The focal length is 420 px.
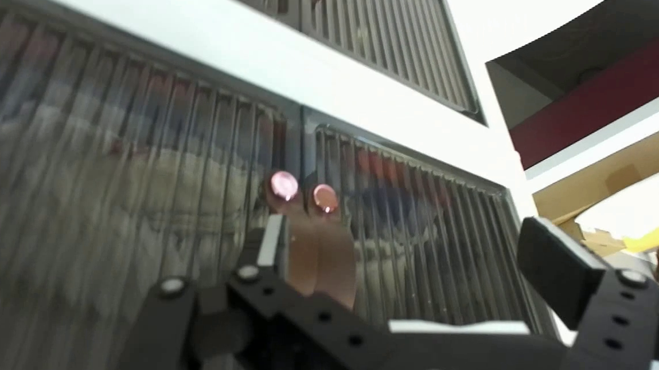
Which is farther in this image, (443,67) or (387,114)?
(443,67)

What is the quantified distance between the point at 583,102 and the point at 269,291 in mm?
978

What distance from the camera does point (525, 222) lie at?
159 mm

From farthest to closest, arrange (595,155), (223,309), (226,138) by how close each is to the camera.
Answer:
(595,155) → (226,138) → (223,309)

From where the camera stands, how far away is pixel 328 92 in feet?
0.930

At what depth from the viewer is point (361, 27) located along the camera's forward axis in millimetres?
349

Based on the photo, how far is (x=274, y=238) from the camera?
13.5cm

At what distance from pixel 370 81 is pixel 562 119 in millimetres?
760

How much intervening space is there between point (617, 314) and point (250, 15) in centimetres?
25.7

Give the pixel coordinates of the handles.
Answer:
[322, 258]

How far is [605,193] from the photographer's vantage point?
2.817 feet

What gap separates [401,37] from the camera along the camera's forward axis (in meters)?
0.381

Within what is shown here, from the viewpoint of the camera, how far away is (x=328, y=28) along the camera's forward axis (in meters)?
0.322

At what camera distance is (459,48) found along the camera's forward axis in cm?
43.8

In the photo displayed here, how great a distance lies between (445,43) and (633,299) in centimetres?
36.7

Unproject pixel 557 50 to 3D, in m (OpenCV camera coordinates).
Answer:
(0.790, -0.470, 1.473)

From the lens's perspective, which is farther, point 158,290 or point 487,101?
point 487,101

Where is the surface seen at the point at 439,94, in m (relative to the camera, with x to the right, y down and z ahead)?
(0.094, -0.079, 0.365)
